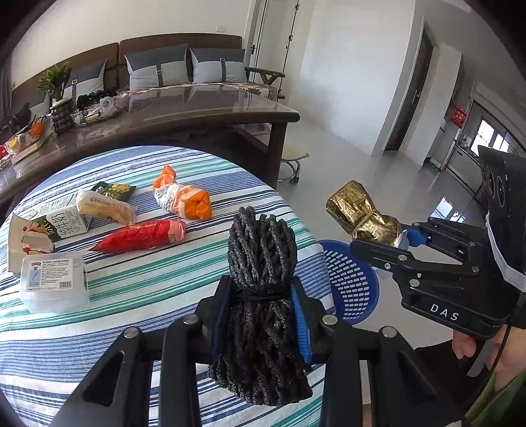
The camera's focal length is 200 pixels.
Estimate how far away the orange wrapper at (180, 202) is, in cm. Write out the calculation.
Real size ≈ 4.3 cm
Edge pixels: (173, 213), (192, 185)
Apparent size = √((192 − 173)² + (213 − 185)²) = 34 px
Distance from the camera = focal length × real size / apparent size = 200 × 4.3 / 34 = 25.3 cm
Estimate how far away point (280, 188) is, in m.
1.13
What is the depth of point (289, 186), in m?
1.16
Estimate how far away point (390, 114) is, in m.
1.57
